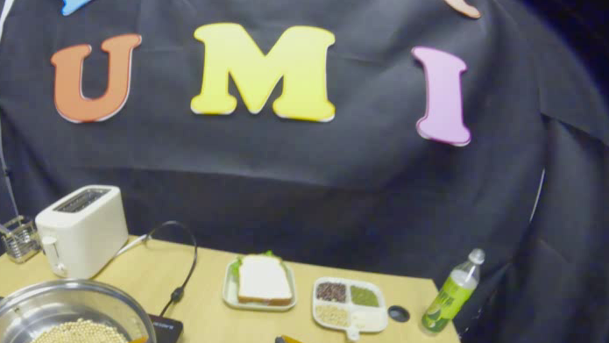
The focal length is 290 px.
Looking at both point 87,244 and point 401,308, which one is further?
point 401,308

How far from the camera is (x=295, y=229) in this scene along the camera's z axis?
0.778 m

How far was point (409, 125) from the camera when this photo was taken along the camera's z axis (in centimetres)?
73.9

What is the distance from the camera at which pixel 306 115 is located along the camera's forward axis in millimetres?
732

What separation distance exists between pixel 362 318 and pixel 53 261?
0.663m

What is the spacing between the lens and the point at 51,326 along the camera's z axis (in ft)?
0.684

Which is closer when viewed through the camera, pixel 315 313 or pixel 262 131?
pixel 315 313

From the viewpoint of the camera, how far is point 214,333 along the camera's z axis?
1.300 ft

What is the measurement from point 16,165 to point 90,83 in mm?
450

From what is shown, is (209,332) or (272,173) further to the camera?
(272,173)

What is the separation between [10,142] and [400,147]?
125.3 cm

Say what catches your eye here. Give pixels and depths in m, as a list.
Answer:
- black induction cooktop (166, 328): 0.323 m
- white tray (230, 293): 0.502 m

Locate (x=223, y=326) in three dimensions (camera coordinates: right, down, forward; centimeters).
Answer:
(-13.1, 31.3, 42.0)

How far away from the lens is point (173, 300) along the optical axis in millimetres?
440

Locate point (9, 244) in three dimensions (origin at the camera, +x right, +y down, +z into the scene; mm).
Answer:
(-679, 150, 369)

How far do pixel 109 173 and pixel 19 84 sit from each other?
563 millimetres

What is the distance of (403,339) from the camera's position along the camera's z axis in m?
0.457

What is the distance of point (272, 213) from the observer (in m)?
0.765
